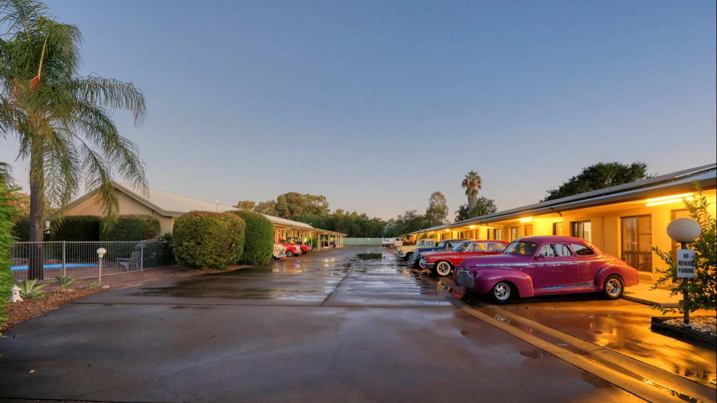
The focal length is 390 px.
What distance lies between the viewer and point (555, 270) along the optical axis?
33.4 feet

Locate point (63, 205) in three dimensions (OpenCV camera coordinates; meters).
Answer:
(-7.92, 0.11, 10.53)

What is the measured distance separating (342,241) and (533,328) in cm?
6638

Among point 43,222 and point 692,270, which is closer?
point 692,270

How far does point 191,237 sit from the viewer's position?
17.4 meters

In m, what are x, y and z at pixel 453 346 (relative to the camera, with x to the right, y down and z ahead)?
(1.49, 2.27, 6.16)

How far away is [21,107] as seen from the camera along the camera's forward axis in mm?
9484

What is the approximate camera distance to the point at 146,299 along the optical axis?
10.2 metres

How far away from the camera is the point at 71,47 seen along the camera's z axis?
10.6 meters

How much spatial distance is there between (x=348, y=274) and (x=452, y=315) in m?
9.02

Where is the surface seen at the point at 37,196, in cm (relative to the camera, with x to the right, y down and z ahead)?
(-909, -13, 1112)

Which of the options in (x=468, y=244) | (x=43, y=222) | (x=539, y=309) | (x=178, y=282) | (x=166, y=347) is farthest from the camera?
(x=468, y=244)

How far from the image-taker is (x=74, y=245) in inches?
616

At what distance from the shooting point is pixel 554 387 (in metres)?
4.53

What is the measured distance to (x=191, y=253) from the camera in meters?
17.4

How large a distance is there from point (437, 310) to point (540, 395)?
4.83 meters

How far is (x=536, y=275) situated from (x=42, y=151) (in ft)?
43.3

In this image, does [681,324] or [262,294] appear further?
[262,294]

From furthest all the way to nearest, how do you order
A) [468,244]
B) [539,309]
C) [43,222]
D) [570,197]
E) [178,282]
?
[570,197], [468,244], [178,282], [43,222], [539,309]

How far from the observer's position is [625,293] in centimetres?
1098

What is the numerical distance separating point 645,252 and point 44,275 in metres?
21.5

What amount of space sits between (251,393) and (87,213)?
2859 cm

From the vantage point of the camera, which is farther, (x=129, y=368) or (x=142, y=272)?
(x=142, y=272)
